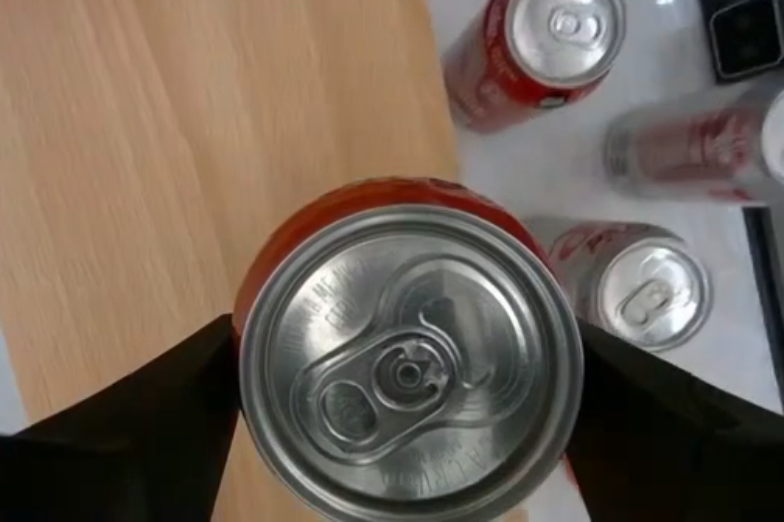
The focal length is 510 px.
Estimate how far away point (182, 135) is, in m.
0.196
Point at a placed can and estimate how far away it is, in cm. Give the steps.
Pixel: (725, 143)
Opposite edges: (716, 89), (716, 199)
Size in the image = 199 - 89 = 110 px
Physical size ~ 5.6 cm
Depth = focal length * physical size / size in the image = 510 * 5.6 / 110 = 26.0 cm
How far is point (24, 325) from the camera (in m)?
0.201
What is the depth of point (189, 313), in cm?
20.3
